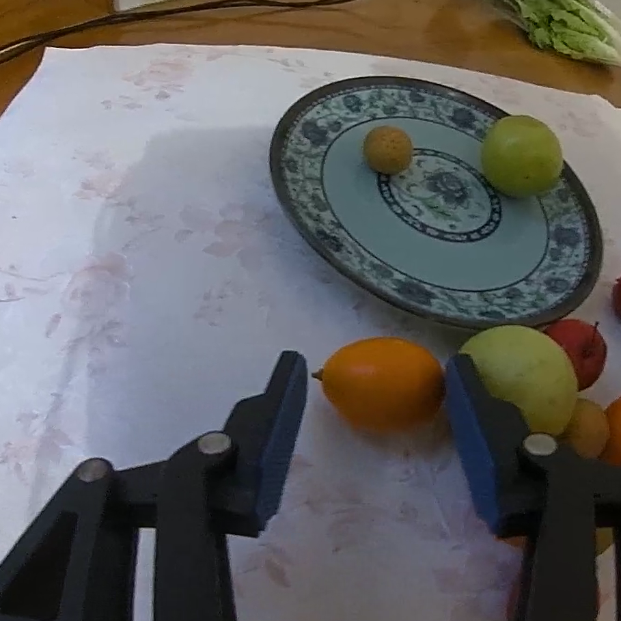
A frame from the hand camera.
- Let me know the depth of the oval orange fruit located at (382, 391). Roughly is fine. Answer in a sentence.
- The image puts the oval orange fruit located at (382, 391) at a depth of 12 cm.
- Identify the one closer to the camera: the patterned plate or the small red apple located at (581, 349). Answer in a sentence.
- Looking at the patterned plate and the small red apple located at (581, 349), what sits nearer the lens is the small red apple.
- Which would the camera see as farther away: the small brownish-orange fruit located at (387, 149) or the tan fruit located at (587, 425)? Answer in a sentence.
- Checking the small brownish-orange fruit located at (387, 149) against the tan fruit located at (587, 425), the farther from the camera turns out to be the small brownish-orange fruit.
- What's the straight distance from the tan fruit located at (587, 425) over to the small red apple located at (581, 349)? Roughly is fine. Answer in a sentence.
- As the crow flies, the tan fruit located at (587, 425) to the small red apple located at (581, 349) is 3 cm.
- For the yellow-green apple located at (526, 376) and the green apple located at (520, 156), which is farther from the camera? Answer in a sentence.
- Of the yellow-green apple located at (526, 376) and the green apple located at (520, 156), the more remote from the camera is the green apple.
